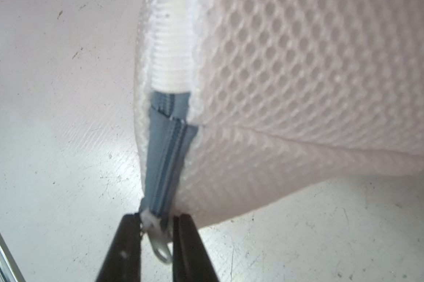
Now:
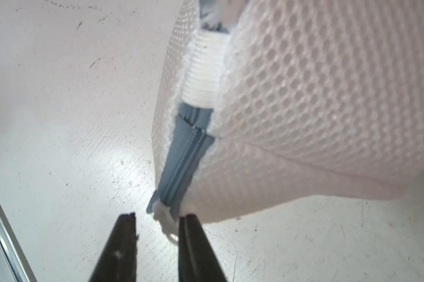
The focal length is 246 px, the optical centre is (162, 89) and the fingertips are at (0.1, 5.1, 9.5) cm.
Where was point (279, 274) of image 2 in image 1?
[279, 265]
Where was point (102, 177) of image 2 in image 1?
[90, 173]
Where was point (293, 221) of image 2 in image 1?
[293, 207]
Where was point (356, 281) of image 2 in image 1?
[362, 267]
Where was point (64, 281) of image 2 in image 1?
out of view
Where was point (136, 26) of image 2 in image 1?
[118, 11]
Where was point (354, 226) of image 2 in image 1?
[358, 209]
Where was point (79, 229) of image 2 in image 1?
[68, 229]
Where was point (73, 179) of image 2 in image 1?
[60, 177]
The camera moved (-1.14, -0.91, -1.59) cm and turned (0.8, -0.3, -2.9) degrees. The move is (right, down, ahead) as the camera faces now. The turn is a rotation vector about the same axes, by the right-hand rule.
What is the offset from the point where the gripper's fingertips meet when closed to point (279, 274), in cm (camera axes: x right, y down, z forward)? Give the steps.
Same point in image 1: (279, 265)
Lens distortion: small
Without the rotation = (279, 265) rotated by (-0.8, 0.3, 2.9) degrees = (273, 277)
Disparity in x = 273 − 279 = -6 px, too small to triangulate
Depth by eye ≈ 19.4 cm
Right of the camera ≈ 9.2 cm
Down from the camera ≈ 13.7 cm
Offset = (right, down, depth) − fingertips = (9.2, 13.7, 19.4) − (0.1, 5.1, 9.5) = (9.1, 8.6, 9.9) cm
Between the fingers? no
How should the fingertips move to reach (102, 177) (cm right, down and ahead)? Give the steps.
Same point in image 1: (90, 173)
Lens distortion: small
Without the rotation = (90, 173) rotated by (-0.8, 0.3, 2.9) degrees = (87, 173)
Disparity in x = 87 − 102 = -15 px
Pixels from centre = 87 − 162 = -75 px
Depth = (focal length × move right − pixels from centre × move ahead) ÷ disparity = (246 × (-1.14) − (-75) × (-1.59)) ÷ (-15) = (-280.44 − 119.25) ÷ (-15) = -399.69 ÷ (-15) = 26.6 cm
Right of the camera ≈ -6.5 cm
Down from the camera ≈ 9.0 cm
Offset = (right, down, depth) − fingertips = (-6.5, 9.0, 26.6) − (0.1, 5.1, 9.5) = (-6.6, 3.9, 17.1) cm
Between the fingers? no
